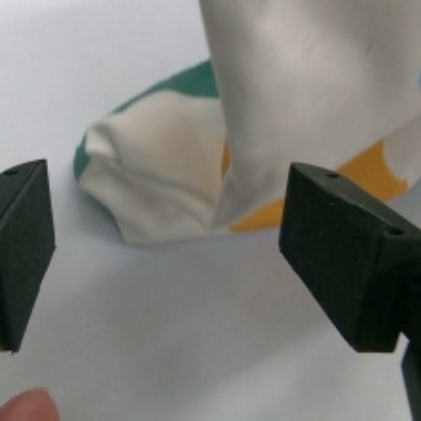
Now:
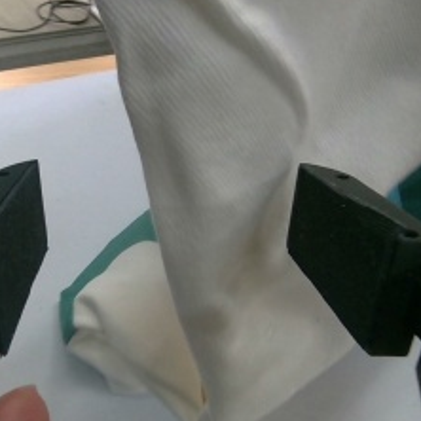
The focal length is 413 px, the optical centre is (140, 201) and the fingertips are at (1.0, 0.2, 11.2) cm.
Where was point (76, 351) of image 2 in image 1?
[89, 188]
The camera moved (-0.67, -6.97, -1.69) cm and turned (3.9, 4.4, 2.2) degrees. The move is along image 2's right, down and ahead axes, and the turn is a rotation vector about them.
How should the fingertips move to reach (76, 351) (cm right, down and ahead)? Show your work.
Same point in image 1: (89, 188)
Lens distortion: small
Without the rotation = (89, 188) rotated by (-3.9, -4.4, -2.2) degrees = (56, 219)
Parallax in y = 219 - 351 = -132 px
Pixels from centre = 219 - 201 = 18 px
Depth = (focal length * move down - pixels from centre * move ahead) / parallax = (413 * (-6.97) - 18 * (-1.69)) / (-132) = (-2878.61 - (-30.42)) / (-132) = -2848.19 / (-132) = 21.6 cm
Right of the camera = (x - centre x) * depth / focal length = (76 - 140) * 21.6 / 413 = -3.3 cm
Down from the camera = (y - centre y) * depth / focal length = (351 - 201) * 21.6 / 413 = 7.8 cm
Offset = (right, down, depth) - fingertips = (-3.3, 7.8, 21.6) - (1.0, 0.2, 11.2) = (-4.3, 7.6, 10.4) cm
Would closing now pinch that exact spot? no
